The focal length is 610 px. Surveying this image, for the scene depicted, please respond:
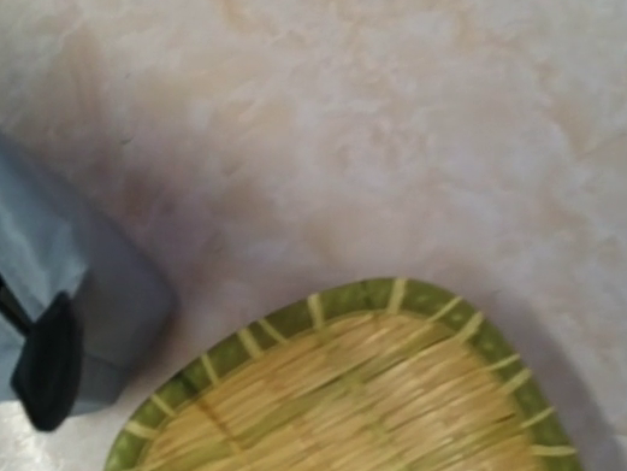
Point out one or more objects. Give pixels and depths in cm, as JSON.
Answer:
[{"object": "woven bamboo tray", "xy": [358, 414], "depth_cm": 23.8}]

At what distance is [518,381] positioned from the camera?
0.701 feet

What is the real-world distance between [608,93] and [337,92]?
0.134 m

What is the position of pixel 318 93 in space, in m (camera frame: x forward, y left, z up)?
(0.289, -0.002, 0.068)

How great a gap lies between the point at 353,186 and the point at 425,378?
0.092 m

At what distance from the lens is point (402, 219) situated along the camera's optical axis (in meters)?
0.270

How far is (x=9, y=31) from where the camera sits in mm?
313

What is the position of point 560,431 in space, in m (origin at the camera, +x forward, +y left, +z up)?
(0.207, -0.089, -0.071)

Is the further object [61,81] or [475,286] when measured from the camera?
[61,81]

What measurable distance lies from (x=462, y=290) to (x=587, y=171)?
84mm

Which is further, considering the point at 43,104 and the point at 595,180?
the point at 43,104

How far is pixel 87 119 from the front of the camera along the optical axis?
29.4 centimetres

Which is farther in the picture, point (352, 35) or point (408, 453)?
point (352, 35)

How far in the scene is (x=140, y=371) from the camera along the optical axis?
0.846 ft

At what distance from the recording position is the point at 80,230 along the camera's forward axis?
18.3 centimetres

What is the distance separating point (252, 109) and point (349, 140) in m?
0.049

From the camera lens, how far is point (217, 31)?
0.993ft

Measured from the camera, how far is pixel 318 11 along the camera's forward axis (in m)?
0.302
